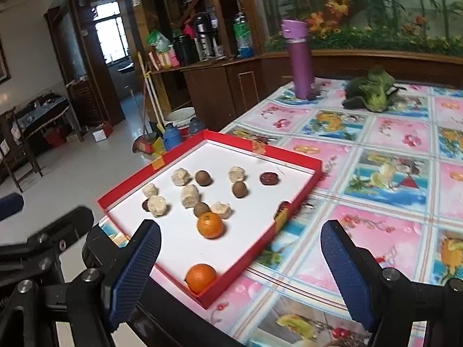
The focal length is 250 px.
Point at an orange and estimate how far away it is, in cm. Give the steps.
Position in the image: (210, 224)
Opposite edges: (197, 225), (223, 225)
Size in the image = 223 − 197 = 26 px
Physical size ≈ 3.2 cm
Depth = focal length × physical size ÷ size in the image = 250 × 3.2 ÷ 26 = 30.8 cm
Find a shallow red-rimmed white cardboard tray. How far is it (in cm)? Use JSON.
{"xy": [251, 226], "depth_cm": 31.0}
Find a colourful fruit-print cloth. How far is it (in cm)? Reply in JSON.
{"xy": [448, 184], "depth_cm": 28.1}
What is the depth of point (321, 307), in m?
0.199
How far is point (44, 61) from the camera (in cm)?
346.2
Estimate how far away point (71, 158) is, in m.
2.749
